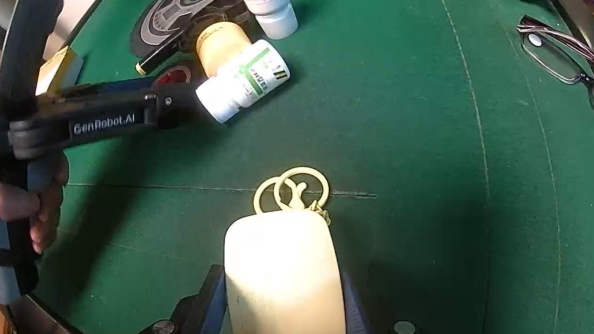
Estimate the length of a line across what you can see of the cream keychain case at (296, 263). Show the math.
Physical size ~ 4.4 cm
Endpoints: (225, 273), (337, 258)
Size in the image = sqrt((337 - 225)**2 + (273 - 258)**2) = 113 px
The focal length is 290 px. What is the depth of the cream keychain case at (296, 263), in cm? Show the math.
Distance from the camera = focal length * physical size / size in the image = 290 * 4.4 / 113 = 11.3 cm
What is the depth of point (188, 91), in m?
0.175
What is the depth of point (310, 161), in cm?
16.5
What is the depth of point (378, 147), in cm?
15.3
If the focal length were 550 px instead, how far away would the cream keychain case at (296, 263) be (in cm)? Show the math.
Distance from the camera = focal length * physical size / size in the image = 550 * 4.4 / 113 = 21.4 cm
